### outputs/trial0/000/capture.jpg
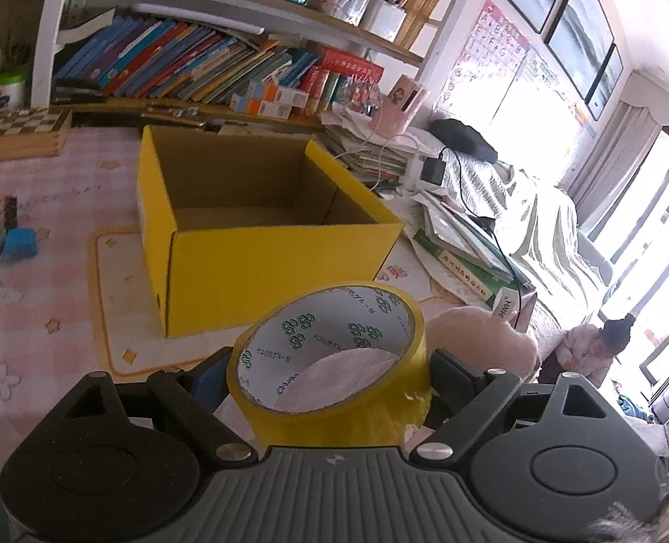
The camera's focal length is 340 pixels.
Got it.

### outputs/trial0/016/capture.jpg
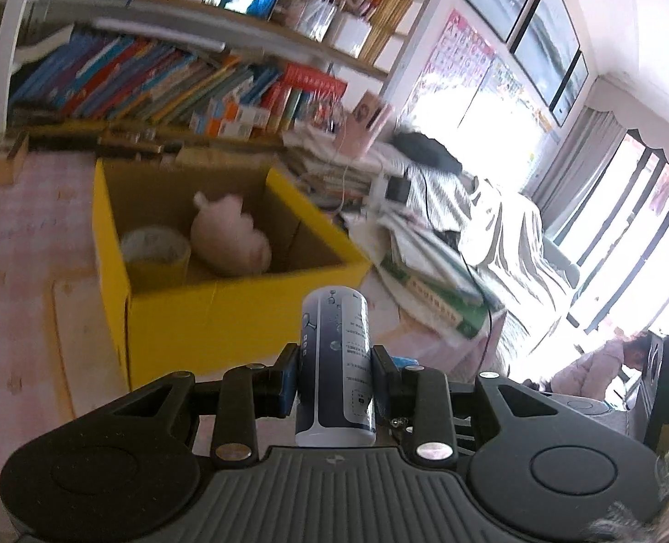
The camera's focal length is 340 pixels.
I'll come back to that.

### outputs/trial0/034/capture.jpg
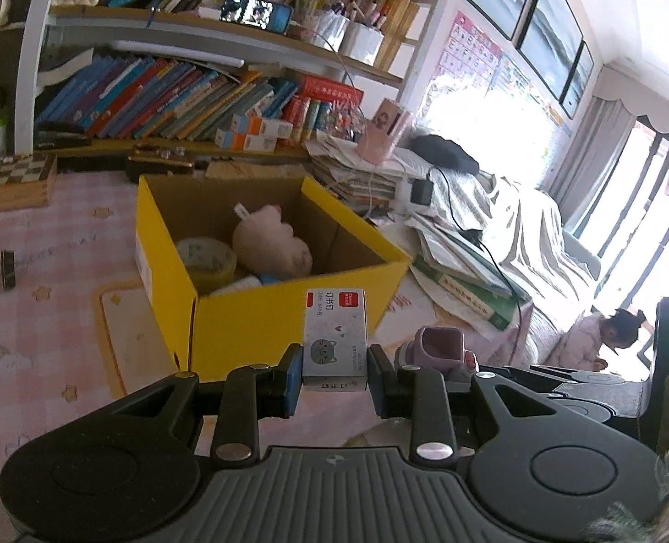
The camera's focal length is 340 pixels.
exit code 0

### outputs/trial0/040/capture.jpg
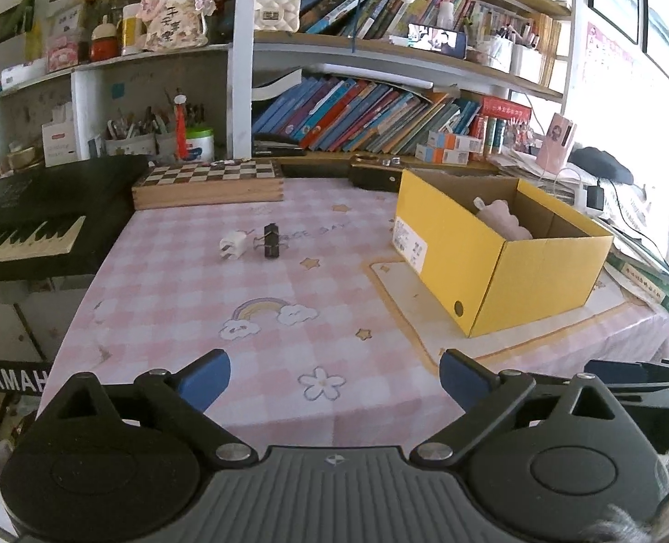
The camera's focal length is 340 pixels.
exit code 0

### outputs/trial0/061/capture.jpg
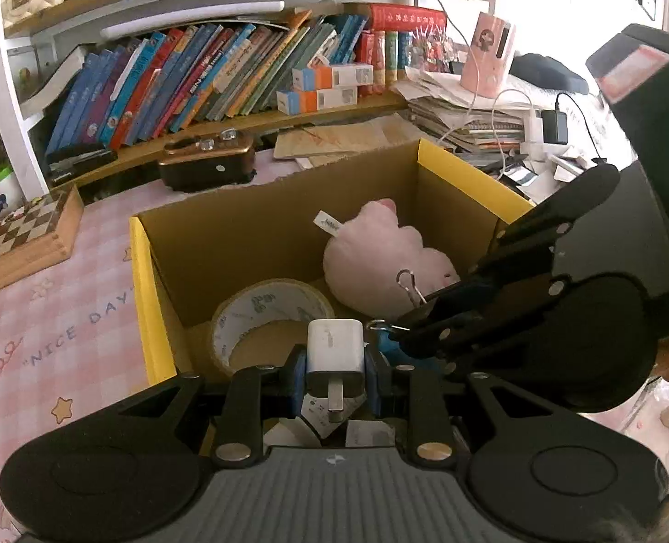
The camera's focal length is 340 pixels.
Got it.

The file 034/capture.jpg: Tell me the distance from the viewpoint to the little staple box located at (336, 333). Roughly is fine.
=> 14 centimetres
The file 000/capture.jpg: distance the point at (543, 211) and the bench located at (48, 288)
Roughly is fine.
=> 256 centimetres
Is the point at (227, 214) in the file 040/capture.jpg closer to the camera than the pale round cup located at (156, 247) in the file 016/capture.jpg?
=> Nope
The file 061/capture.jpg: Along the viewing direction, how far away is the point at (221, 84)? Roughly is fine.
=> 53 centimetres
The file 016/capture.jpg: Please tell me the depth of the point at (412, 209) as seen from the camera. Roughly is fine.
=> 84 centimetres
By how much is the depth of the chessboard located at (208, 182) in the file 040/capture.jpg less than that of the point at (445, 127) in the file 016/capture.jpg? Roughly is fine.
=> 106 centimetres
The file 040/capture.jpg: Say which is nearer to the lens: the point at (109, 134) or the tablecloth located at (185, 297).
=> The tablecloth located at (185, 297)
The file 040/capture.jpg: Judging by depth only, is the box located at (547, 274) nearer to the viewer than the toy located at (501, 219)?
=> Yep
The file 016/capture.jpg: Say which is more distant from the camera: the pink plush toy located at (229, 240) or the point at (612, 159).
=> The point at (612, 159)
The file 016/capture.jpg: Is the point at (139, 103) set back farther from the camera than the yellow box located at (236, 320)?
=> Yep
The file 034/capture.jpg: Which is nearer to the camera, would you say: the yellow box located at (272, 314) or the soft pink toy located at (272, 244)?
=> The yellow box
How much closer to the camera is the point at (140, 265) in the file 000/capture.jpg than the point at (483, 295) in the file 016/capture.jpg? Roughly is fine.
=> 28 centimetres
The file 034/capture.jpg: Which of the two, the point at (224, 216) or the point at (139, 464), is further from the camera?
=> The point at (224, 216)
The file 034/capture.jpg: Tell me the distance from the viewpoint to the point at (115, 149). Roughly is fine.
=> 58 centimetres
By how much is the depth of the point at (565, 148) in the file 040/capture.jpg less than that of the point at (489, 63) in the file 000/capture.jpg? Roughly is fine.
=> 60 centimetres
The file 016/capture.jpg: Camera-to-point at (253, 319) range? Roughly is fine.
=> 29 centimetres
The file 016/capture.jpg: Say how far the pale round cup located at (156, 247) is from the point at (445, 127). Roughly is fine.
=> 166 centimetres
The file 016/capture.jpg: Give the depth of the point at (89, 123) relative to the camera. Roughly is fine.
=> 54 centimetres
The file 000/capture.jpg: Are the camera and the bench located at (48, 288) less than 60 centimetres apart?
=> Yep
